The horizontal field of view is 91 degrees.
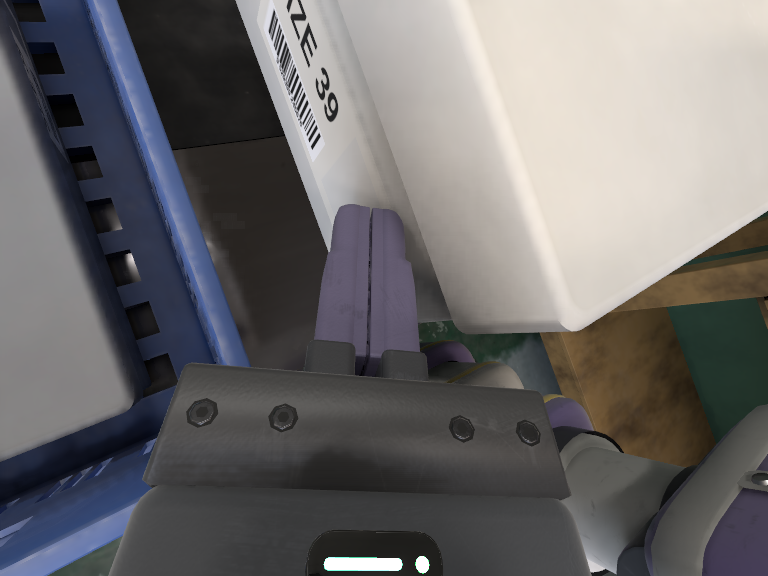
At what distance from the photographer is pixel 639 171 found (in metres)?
0.095

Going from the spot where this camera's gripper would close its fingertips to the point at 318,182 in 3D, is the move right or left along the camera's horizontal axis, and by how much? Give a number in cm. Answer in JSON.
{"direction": "left", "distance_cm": 2.3}

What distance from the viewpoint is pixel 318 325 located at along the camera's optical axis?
89 mm

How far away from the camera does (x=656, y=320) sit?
4.346ft

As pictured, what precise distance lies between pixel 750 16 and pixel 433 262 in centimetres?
16.2

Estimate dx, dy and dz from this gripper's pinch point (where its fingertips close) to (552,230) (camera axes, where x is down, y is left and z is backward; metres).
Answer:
(0.009, -0.040, 0.052)

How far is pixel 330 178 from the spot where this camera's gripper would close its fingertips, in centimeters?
3.7

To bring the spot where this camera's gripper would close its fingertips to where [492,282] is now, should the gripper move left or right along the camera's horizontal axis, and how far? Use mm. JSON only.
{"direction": "right", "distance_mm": 31}

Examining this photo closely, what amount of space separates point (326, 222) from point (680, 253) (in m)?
0.128

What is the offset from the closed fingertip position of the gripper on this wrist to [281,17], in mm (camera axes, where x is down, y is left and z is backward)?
(-81, 33, -15)

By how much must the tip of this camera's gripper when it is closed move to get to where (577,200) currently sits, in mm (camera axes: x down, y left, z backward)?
(2, -48, 46)

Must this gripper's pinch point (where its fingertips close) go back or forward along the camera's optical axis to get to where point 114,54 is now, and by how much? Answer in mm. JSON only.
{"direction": "forward", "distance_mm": 37}

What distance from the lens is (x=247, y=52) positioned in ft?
1.226

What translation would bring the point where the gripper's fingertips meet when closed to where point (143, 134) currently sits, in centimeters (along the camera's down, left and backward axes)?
(-4.6, 9.9, -3.7)

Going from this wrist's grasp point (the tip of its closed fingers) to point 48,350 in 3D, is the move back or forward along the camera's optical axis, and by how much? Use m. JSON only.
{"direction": "forward", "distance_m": 0.041}

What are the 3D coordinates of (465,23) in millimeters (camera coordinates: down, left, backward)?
(-51, -16, -74)

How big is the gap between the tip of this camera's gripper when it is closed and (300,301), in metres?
0.241

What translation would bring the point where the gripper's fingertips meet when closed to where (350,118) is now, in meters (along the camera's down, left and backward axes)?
(-0.035, 0.006, 0.002)

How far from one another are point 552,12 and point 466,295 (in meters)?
0.069

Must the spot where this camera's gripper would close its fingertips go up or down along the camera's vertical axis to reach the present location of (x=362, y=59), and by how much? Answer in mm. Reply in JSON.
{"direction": "up", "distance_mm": 41}
